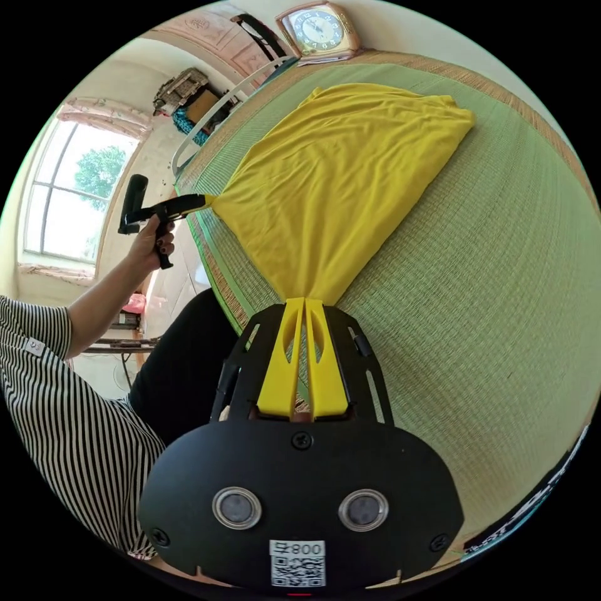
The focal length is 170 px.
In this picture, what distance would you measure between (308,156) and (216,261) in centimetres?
26.2

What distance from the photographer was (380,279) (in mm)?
184

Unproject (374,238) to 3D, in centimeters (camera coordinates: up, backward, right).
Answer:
(7.7, -18.3, 8.2)

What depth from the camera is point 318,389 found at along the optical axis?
66 mm

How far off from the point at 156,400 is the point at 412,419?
403mm

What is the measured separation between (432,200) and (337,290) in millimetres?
169

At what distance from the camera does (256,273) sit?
265mm

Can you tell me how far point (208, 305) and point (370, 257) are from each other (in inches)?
11.83

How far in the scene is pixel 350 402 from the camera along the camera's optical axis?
0.061m

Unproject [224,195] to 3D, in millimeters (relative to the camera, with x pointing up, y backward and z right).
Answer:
(227, -298, -162)

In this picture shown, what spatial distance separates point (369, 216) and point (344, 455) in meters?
0.222

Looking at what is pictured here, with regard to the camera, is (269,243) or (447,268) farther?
(269,243)

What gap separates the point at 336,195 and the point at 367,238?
0.272ft

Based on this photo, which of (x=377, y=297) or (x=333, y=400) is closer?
(x=333, y=400)

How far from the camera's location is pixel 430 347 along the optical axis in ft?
0.486

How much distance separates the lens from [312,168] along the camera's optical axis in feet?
0.752

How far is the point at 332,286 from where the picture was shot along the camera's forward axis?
7.81 inches

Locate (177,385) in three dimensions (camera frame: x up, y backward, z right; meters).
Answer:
(-0.147, -0.255, -0.232)

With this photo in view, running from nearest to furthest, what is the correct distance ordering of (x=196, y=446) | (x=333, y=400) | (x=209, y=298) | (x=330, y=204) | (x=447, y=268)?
1. (x=196, y=446)
2. (x=333, y=400)
3. (x=447, y=268)
4. (x=330, y=204)
5. (x=209, y=298)

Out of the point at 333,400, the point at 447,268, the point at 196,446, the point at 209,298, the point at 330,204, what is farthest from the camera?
the point at 209,298

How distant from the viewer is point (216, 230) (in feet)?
1.113

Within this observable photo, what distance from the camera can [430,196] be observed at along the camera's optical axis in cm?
15.8

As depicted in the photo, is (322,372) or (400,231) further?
(400,231)
